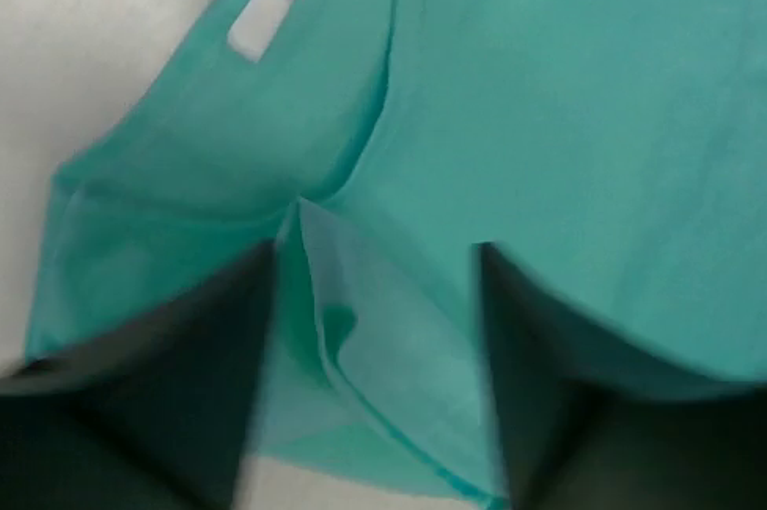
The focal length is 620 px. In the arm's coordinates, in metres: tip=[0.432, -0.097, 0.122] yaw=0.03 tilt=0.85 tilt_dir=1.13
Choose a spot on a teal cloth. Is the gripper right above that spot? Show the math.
Teal cloth: pixel (568, 44)
Spot straight below the gripper: (270, 188)
Gap right in the image ≈ 0.141 m
Gap up in the image ≈ 0.059 m
Image right, in the arm's axes = (cos(yaw), sin(yaw)) = (cos(0.03), sin(0.03)) = (1.000, 0.030)
Image up, in the arm's axes = (-sin(yaw), cos(yaw)) = (-0.030, 1.000)
Move = gap right × image right + gap up × image up = 0.141 × (1.000, 0.030) + 0.059 × (-0.030, 1.000) = (0.139, 0.063) m
New position = tip + move = (0.432, -0.097) + (0.139, 0.063) = (0.571, -0.034) m
Distance to move = √(0.139² + 0.063²) = 0.153 m
Lined up (within 0.02 m)? 0.153 ≥ 0.02, so no
